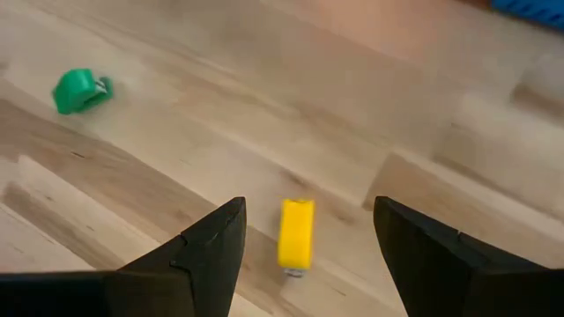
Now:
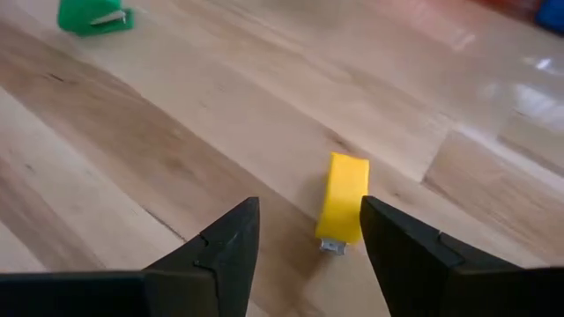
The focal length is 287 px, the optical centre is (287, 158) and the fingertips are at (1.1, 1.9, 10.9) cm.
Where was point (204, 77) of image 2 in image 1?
[181, 135]
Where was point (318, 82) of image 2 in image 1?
[271, 123]
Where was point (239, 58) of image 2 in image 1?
[202, 110]
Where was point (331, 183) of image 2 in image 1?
[283, 225]
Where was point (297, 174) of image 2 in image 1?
[264, 210]
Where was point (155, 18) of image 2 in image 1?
[128, 82]
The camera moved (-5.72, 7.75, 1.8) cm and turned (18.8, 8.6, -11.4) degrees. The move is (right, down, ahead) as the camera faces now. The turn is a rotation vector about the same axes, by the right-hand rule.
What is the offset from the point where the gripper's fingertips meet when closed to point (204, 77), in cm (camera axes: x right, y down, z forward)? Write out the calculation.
Match in image 1: (181, 135)
Lens distortion: small
With the camera's turn undone = (181, 135) rotated by (-18.8, -8.6, 11.4) degrees = (124, 205)
Disparity in y = 205 - 77 = 128 px
Pixels from centre = 205 - 158 = 47 px
Depth = (focal length * move down - pixels from centre * move ahead) / disparity = (287 * 7.75 - 47 * 1.8) / 128 = (2224.25 - 84.6) / 128 = 2139.65 / 128 = 16.7 cm
Right of the camera = (x - centre x) * depth / focal length = (204 - 287) * 16.7 / 287 = -4.8 cm
Down from the camera = (y - centre y) * depth / focal length = (77 - 158) * 16.7 / 287 = -4.7 cm
Offset = (right, down, depth) - fingertips = (-4.8, -4.7, 16.7) - (1.1, 1.9, 10.9) = (-5.9, -6.6, 5.8) cm
If I closed now, would that point be between the fingertips? no
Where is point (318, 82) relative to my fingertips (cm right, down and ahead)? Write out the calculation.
Match in image 1: (271, 123)
Lens distortion: small
With the camera's turn undone = (271, 123) rotated by (-18.8, -8.6, 11.4) degrees = (224, 211)
Disparity in y = 211 - 82 = 129 px
Pixels from centre = 211 - 158 = 53 px
Depth = (focal length * move down - pixels from centre * move ahead) / disparity = (287 * 7.75 - 53 * 1.8) / 129 = (2224.25 - 95.4) / 129 = 2128.85 / 129 = 16.5 cm
Right of the camera = (x - centre x) * depth / focal length = (318 - 287) * 16.5 / 287 = 1.8 cm
Down from the camera = (y - centre y) * depth / focal length = (82 - 158) * 16.5 / 287 = -4.4 cm
Offset = (right, down, depth) - fingertips = (1.8, -4.4, 16.5) - (1.1, 1.9, 10.9) = (0.7, -6.3, 5.6) cm
If I closed now, would that point be between the fingertips? no
